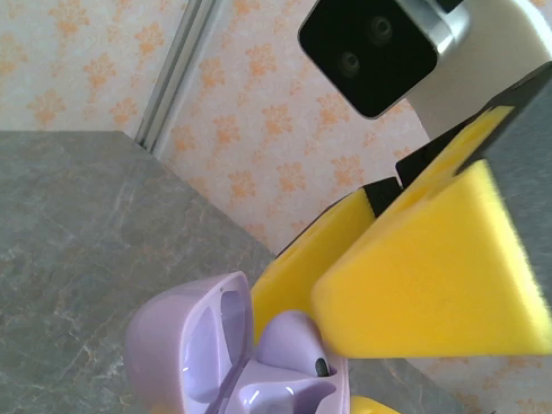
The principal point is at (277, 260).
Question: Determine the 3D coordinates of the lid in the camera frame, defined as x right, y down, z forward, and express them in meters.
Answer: (-0.013, 0.012, 0.066)

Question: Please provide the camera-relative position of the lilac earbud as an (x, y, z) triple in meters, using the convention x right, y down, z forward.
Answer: (0.002, 0.016, 0.083)

